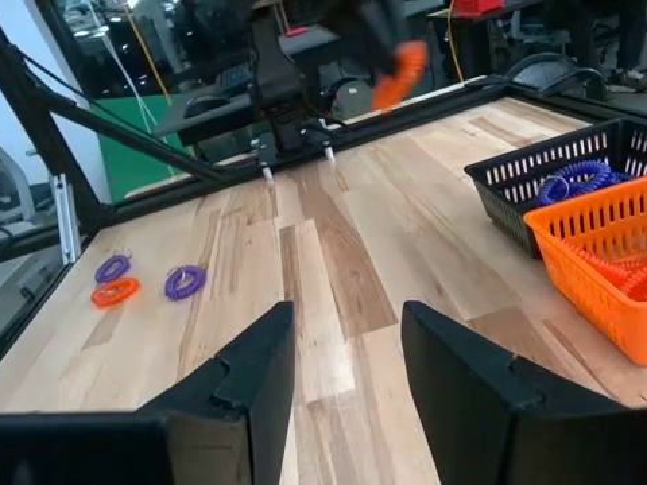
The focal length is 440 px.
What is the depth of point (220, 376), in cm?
6.7
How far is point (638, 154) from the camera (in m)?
0.382
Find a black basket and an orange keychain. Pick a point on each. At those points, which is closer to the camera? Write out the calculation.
Black basket: at (639, 148), depth ~ 38.0 cm
Orange keychain: at (115, 290), depth ~ 51.1 cm
Comparison: 38.0 < 51.1
Closer to the camera: black basket
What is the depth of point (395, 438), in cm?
25.0
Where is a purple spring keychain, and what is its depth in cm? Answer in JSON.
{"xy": [188, 276], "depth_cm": 49.8}
